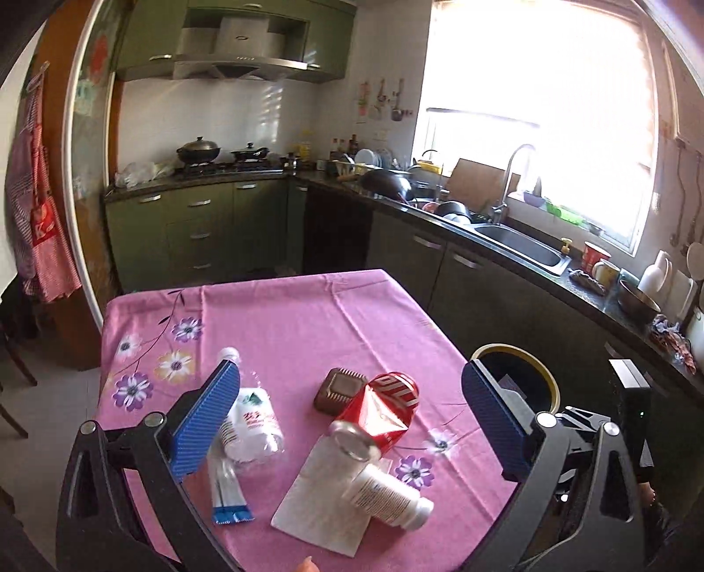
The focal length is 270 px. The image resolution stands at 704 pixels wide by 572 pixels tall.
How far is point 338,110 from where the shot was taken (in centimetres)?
189.5

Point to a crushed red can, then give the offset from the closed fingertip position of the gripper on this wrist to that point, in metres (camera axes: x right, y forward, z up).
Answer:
(382,412), offset (0.036, 0.139, -0.098)

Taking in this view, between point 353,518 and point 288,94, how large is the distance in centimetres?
255.2

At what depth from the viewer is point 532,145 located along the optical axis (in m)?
0.83

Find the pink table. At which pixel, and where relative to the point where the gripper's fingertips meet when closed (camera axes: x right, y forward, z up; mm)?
[285,316], offset (-116, 353, -16)

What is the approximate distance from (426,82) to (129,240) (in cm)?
209.6

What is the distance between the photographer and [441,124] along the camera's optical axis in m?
1.41

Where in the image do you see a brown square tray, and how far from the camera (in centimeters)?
[338,389], 32.4 centimeters

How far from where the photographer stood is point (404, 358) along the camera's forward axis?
428 mm

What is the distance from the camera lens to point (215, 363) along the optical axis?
1.179 ft

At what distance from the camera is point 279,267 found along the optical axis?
201.9 cm

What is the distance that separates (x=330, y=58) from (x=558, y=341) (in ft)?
7.55

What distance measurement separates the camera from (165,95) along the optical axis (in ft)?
4.10

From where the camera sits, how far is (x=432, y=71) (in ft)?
4.15

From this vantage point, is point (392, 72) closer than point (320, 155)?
Yes

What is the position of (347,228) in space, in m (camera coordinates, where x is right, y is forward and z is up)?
(-0.008, 1.344, 0.303)

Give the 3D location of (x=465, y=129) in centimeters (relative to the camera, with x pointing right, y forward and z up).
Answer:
(69.0, 130.0, 94.8)

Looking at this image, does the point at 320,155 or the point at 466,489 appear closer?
the point at 466,489

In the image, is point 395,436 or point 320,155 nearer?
point 395,436

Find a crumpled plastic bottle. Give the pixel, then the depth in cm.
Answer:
(251, 418), 22.7 cm

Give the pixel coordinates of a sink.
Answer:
(524,248)

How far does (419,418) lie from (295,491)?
0.19 meters

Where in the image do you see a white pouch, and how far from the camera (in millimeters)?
(321, 506), 209 millimeters
